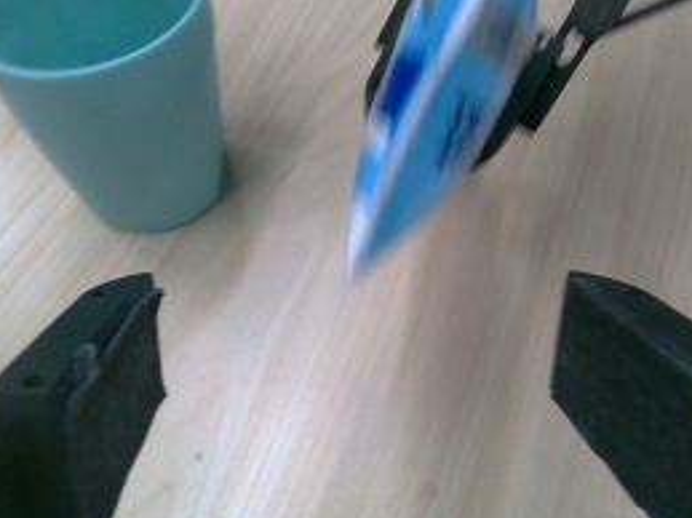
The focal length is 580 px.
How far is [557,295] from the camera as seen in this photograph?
0.253m

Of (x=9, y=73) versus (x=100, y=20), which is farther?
(x=100, y=20)

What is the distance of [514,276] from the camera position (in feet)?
0.843

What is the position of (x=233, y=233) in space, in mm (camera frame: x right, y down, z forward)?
(-52, -12, 264)

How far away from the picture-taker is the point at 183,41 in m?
0.187

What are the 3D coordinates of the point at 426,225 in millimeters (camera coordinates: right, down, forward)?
(36, -15, 270)

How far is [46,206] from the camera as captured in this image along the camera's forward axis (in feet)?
0.881

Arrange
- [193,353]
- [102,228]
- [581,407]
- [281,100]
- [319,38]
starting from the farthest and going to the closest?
[319,38]
[281,100]
[102,228]
[193,353]
[581,407]

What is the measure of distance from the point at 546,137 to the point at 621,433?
237 millimetres

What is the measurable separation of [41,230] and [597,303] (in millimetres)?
249

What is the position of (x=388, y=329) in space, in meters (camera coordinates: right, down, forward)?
(0.017, 0.029, 0.241)

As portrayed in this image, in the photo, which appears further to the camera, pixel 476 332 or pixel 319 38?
pixel 319 38

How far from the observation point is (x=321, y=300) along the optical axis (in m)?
0.247

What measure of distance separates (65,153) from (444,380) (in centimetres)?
16.8

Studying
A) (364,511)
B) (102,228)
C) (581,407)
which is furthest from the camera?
(102,228)

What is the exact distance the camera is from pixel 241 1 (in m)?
0.353

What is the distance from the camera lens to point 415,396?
227mm

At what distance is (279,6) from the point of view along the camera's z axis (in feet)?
1.150

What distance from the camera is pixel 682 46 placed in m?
0.338

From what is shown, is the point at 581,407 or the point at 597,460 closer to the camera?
the point at 581,407

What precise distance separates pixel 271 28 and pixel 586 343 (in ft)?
0.979

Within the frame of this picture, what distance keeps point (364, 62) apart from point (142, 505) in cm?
24.8

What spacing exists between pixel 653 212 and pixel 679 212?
0.012 meters
